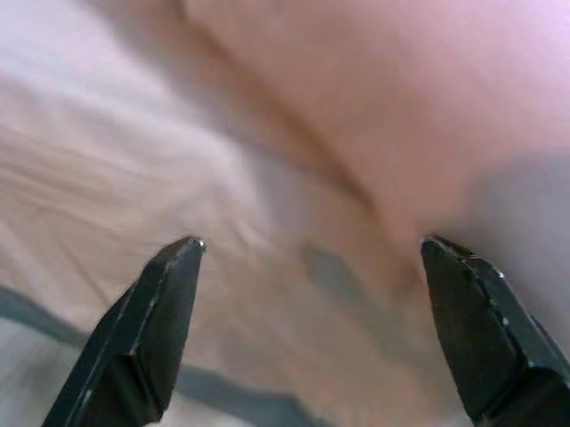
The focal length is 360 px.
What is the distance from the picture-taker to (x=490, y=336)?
0.07 meters

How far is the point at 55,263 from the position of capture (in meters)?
0.32

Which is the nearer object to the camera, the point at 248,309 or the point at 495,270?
the point at 495,270

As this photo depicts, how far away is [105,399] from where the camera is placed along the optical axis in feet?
0.21

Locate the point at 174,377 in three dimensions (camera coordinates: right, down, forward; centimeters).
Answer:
(-2.8, 4.1, 8.8)

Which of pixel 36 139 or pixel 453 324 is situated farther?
pixel 36 139

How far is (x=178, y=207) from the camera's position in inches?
8.82

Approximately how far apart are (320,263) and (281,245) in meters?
0.02

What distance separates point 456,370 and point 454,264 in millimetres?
25

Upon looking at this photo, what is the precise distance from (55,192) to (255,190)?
0.16m

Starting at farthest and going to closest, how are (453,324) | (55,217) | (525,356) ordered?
(55,217) > (453,324) > (525,356)

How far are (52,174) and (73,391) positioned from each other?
232 millimetres

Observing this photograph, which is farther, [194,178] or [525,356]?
[194,178]

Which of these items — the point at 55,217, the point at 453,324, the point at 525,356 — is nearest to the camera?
the point at 525,356

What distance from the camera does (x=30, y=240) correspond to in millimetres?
310

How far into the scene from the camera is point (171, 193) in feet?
0.72

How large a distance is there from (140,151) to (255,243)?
8.7cm

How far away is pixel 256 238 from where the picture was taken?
215 mm

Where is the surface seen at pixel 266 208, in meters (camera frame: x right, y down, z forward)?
(-0.013, -0.001, 0.200)

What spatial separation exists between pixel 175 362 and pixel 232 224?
5.14 inches

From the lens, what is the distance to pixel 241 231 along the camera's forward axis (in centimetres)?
21.6

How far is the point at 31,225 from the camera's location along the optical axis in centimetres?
29.4

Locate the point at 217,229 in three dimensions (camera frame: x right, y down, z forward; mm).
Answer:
(-44, 12, 222)
